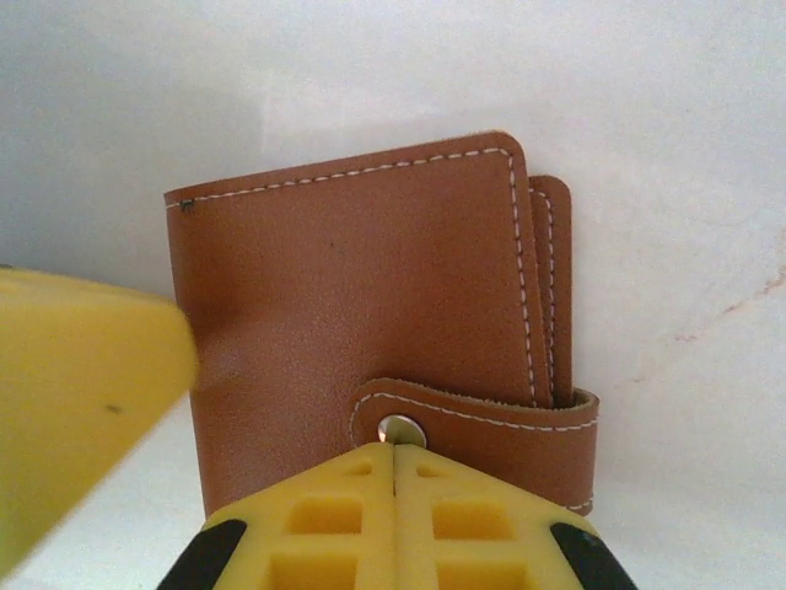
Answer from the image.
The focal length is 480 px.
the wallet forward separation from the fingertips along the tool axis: 13 mm
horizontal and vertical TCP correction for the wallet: left by 8 mm / up by 32 mm
